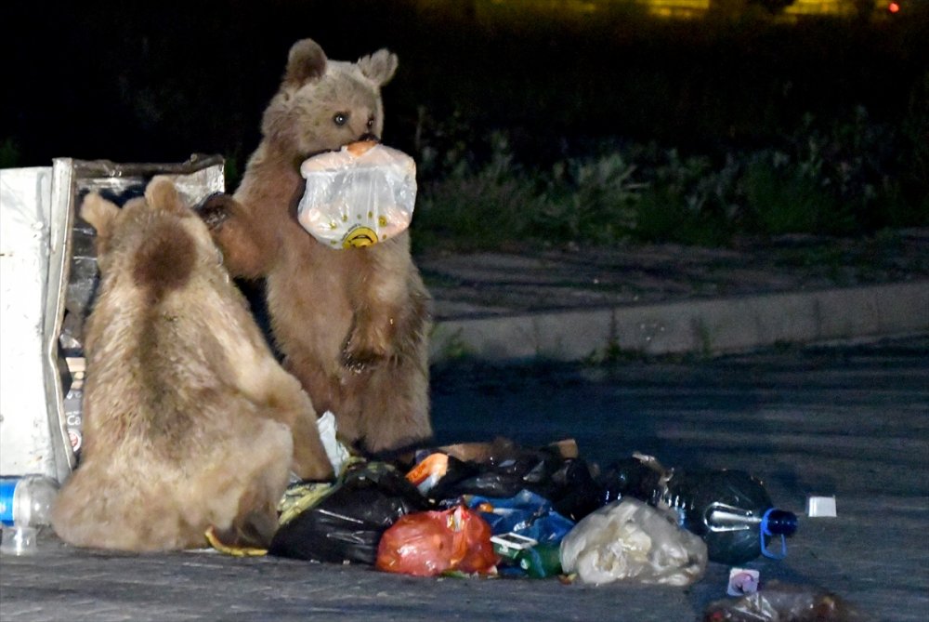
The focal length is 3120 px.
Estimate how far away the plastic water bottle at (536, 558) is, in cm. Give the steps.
Endpoints: (516, 557), (560, 557)
Real size ≈ 13.3 cm
Size in pixels = 560 − 516 = 44 px
Distance = focal length × real size ÷ size in pixels = 3120 × 13.3 ÷ 44 = 943.1 cm
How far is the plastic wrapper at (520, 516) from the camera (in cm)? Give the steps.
Endpoints: (468, 505), (574, 523)
Real size ≈ 34.3 cm
Size in pixels = √((574 − 468)² + (523 − 505)²) = 108 px
Distance = focal length × real size ÷ size in pixels = 3120 × 34.3 ÷ 108 = 990.9 cm
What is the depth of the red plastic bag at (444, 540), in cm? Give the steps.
Endpoints: (375, 562), (497, 556)
Real size ≈ 36.7 cm
Size in pixels = √((497 − 375)² + (562 − 556)²) = 122 px
Distance = focal length × real size ÷ size in pixels = 3120 × 36.7 ÷ 122 = 938.6 cm
